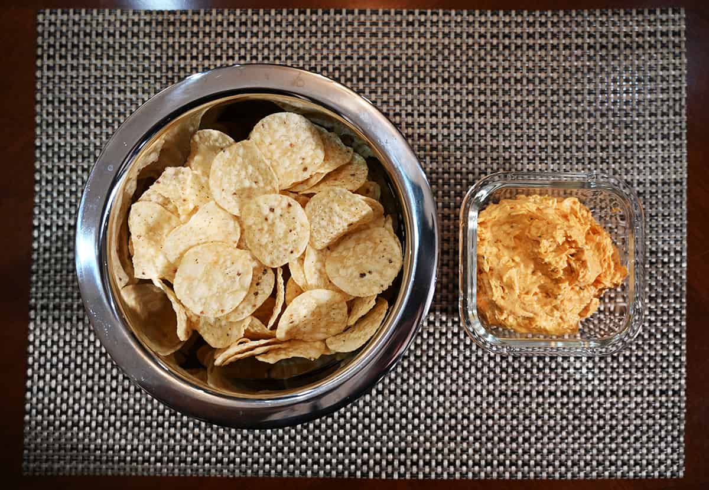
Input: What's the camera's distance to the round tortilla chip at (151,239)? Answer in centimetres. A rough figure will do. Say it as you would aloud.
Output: fifty centimetres
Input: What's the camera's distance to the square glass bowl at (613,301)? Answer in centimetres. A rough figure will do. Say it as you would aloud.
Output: fifty-four centimetres
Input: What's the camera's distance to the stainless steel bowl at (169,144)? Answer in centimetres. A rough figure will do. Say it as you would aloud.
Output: fifty centimetres
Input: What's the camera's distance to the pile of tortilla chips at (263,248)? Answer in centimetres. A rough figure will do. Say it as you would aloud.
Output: fifty-one centimetres
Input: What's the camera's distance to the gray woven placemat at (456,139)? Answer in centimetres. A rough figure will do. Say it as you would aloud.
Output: fifty-six centimetres
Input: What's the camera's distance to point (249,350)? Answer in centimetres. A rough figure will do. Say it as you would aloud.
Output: forty-nine centimetres
